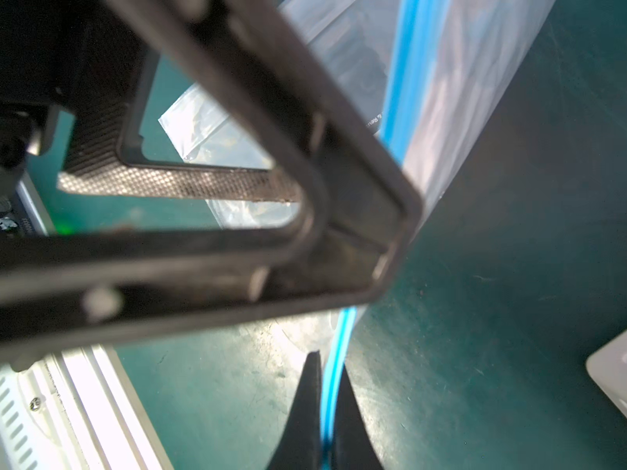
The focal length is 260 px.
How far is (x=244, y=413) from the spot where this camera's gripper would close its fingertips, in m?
0.14

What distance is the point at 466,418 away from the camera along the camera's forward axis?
165mm

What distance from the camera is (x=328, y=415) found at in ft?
0.23

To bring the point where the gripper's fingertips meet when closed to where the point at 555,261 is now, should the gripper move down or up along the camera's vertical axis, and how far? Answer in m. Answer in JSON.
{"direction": "up", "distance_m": 0.031}

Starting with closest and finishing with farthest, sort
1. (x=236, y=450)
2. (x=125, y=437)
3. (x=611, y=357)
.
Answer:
(x=611, y=357), (x=236, y=450), (x=125, y=437)

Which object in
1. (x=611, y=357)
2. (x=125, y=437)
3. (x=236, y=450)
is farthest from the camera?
(x=125, y=437)

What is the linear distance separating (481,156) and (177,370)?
0.889ft

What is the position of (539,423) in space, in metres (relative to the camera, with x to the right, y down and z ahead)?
(0.129, 0.101, 0.156)

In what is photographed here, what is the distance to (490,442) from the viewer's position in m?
0.16

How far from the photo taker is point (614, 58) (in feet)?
0.52

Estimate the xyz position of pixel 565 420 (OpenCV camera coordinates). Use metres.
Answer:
(0.141, 0.097, 0.153)

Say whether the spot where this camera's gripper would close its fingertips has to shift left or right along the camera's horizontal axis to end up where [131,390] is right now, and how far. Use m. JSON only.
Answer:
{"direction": "left", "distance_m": 0.153}

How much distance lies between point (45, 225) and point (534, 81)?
436 mm

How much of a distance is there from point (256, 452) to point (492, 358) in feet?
0.56

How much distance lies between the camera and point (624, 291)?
0.492 ft

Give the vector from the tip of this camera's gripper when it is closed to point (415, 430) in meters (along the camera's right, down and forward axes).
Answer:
(0.063, 0.068, 0.074)

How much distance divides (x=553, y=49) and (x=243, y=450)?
1.089 feet

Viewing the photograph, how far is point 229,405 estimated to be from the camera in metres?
0.20

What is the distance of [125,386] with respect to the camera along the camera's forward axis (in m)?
0.23

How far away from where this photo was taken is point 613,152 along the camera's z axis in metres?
0.15

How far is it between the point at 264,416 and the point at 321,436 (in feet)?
0.51

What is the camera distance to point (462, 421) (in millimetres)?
165

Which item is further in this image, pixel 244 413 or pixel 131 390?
pixel 131 390

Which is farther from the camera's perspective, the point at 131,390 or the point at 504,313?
the point at 131,390

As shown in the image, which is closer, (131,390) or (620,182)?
(620,182)

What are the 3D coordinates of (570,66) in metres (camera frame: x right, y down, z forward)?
(0.164, -0.100, 0.163)
